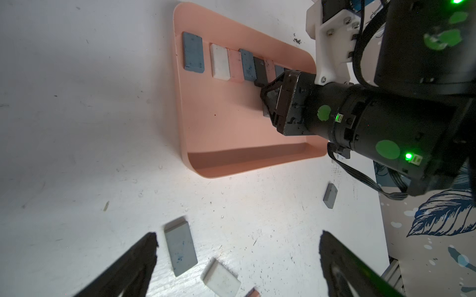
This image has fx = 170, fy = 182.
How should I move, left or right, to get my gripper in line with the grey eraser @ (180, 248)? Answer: Left.
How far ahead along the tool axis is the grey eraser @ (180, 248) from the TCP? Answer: 5.0cm.
